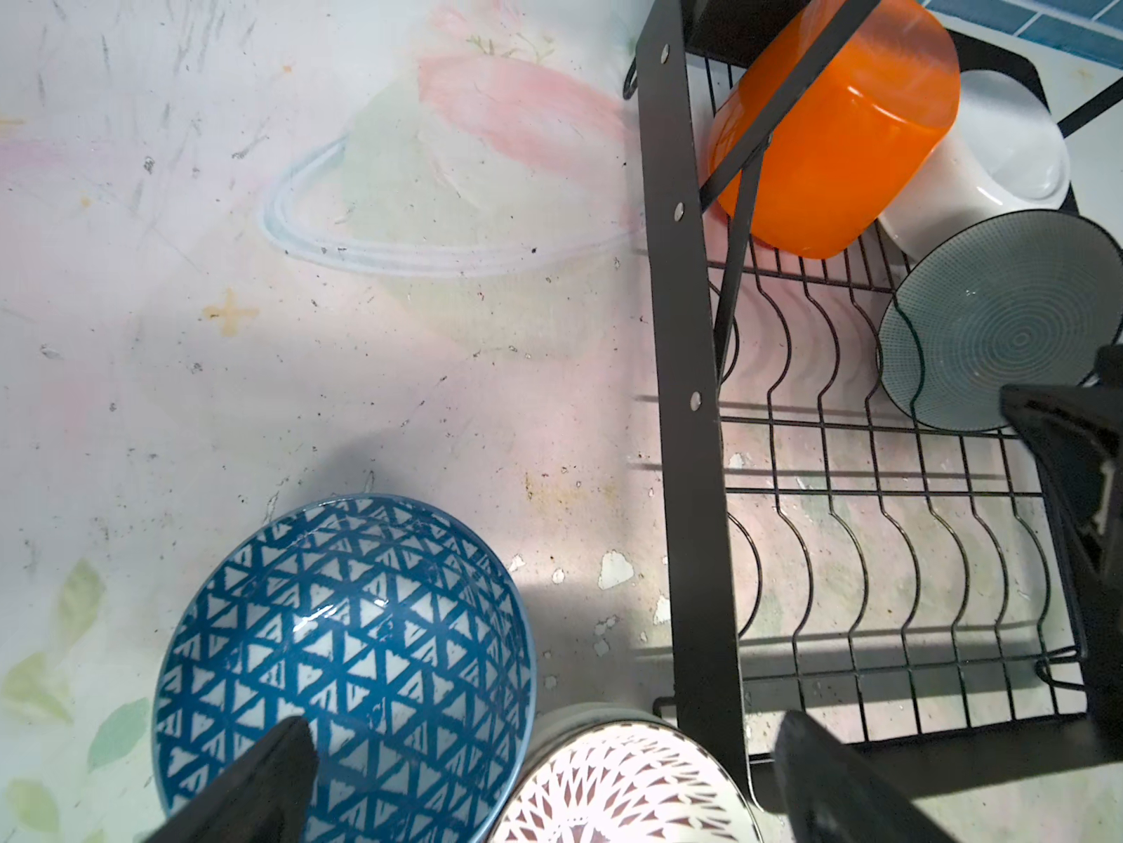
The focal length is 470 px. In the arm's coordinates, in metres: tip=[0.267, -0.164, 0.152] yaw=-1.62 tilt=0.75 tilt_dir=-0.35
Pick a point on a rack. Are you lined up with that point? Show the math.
Rack: at (864, 531)
Spot straight below the gripper: (476, 647)
Gap right in the picture: about 0.240 m
Gap up in the picture: about 0.049 m
Picture right, in the arm's axes = (cos(yaw), sin(yaw)) = (cos(-1.62), sin(-1.62)) = (-0.049, -0.999)
Picture up, in the arm's axes = (-sin(yaw), cos(yaw)) = (0.999, -0.049)
Move = gap right * picture right + gap up * picture up = 0.240 * (-0.049, -0.999) + 0.049 * (0.999, -0.049) = (0.037, -0.242) m
Target = tip + move = (0.267, -0.164) + (0.037, -0.242) = (0.304, -0.406) m
Distance to move = sqrt(0.037^2 + (-0.242)^2) = 0.245 m
Lined up (within 0.02 m)? 0.245 >= 0.02, so no
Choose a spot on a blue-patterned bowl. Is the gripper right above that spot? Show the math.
Blue-patterned bowl: at (359, 624)
Spot straight below the gripper: (476, 647)
Gap right in the picture: about -0.046 m
Gap up in the picture: about 0.008 m
Picture right, in the arm's axes = (cos(yaw), sin(yaw)) = (cos(-1.62), sin(-1.62)) = (-0.049, -0.999)
Picture up, in the arm's axes = (-sin(yaw), cos(yaw)) = (0.999, -0.049)
Move = gap right * picture right + gap up * picture up = -0.046 * (-0.049, -0.999) + 0.008 * (0.999, -0.049) = (0.010, 0.046) m
Target = tip + move = (0.267, -0.164) + (0.010, 0.046) = (0.277, -0.118) m
Distance to move = sqrt(0.010^2 + 0.046^2) = 0.047 m
Lined up (within 0.02 m)? 0.047 >= 0.02, so no
